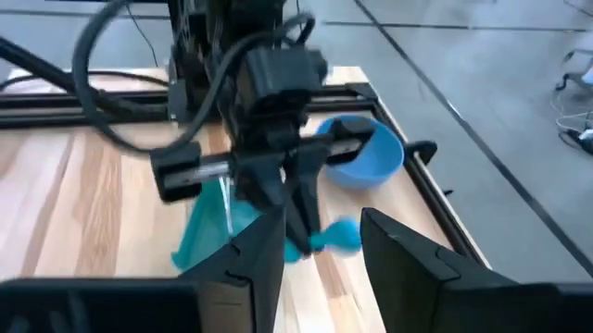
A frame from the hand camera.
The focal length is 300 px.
(1) The teal spoon at (335, 237): lateral and vertical shift needed to align the TCP?
a. right 1.7 cm, down 6.3 cm b. right 1.7 cm, up 6.3 cm
Solution: a
(2) Along the tool's pointing axis, how far past the tip is the teal spoon at (335, 237)?
a. 1.2 cm b. 4.4 cm c. 2.3 cm d. 8.3 cm
Solution: d
